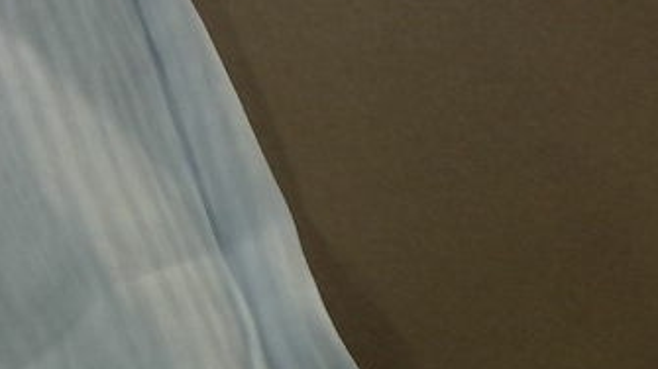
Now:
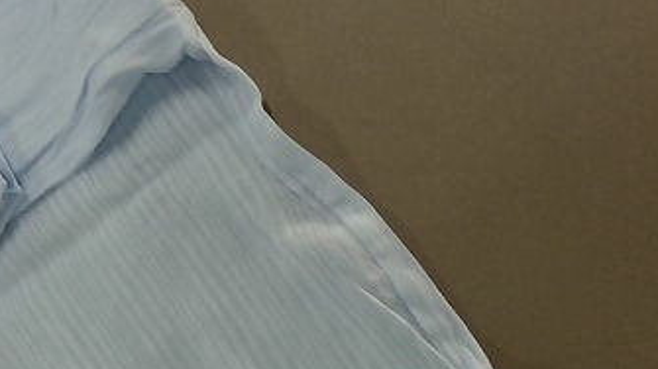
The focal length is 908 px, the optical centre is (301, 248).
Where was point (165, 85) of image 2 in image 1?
out of view
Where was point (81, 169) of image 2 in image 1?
out of view
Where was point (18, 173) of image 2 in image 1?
out of view
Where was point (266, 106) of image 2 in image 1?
out of view
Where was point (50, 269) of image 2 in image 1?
out of view
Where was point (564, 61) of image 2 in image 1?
out of view
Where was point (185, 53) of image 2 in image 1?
out of view
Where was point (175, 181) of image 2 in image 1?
out of view
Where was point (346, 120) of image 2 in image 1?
out of view
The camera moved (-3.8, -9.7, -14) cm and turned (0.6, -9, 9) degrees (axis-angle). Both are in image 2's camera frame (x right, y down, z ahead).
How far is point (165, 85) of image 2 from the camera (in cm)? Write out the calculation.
Match in image 1: out of view, so can't triangulate
Depth by eye ≈ 38.7 cm
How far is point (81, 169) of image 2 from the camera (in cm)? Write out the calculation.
Match in image 1: out of view, so can't triangulate
Depth by eye ≈ 40.0 cm
